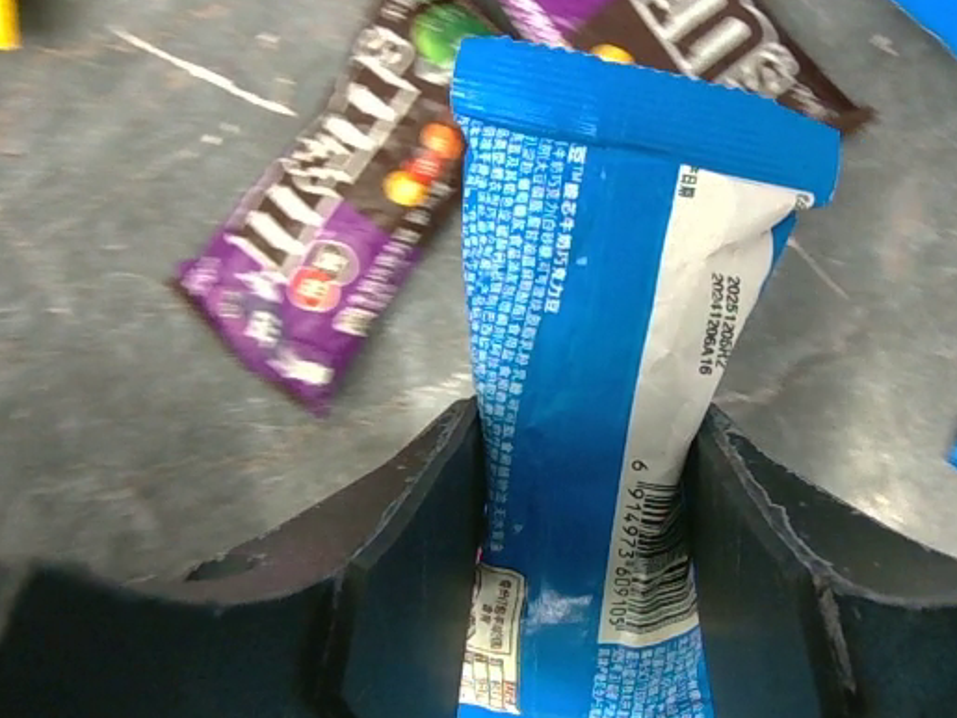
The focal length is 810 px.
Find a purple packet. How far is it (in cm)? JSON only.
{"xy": [290, 283], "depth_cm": 21.4}
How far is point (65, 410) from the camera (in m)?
0.259
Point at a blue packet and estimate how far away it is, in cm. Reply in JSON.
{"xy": [645, 173], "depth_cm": 12.1}
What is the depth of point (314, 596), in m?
0.061
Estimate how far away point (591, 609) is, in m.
0.137
